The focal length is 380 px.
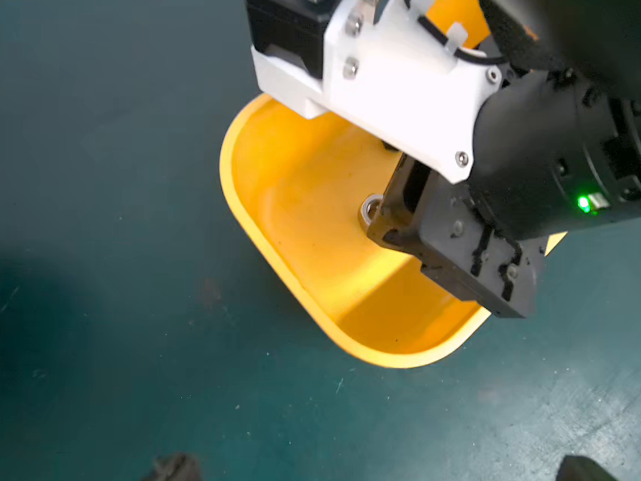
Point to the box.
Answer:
(301, 263)

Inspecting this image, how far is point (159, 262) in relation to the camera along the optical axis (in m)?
0.255

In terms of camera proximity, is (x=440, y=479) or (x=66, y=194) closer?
(x=440, y=479)

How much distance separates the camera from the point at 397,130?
128mm

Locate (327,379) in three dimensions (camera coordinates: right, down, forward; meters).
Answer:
(0.005, 0.080, 0.230)

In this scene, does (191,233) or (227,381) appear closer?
(227,381)

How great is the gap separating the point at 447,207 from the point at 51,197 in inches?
9.87

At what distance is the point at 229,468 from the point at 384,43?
212mm

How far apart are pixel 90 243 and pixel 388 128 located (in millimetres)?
211

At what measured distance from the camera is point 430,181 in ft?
0.456

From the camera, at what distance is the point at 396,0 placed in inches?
4.91

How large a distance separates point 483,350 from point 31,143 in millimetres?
320

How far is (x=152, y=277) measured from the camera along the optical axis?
25.2cm

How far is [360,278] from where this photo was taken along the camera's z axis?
24.9cm

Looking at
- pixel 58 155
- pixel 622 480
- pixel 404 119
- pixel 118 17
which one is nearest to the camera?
pixel 404 119

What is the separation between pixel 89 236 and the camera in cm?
26.1

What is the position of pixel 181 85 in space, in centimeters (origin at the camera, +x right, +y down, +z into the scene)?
(-9.6, -10.3, 30.0)

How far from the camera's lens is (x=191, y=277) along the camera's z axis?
25.2 centimetres
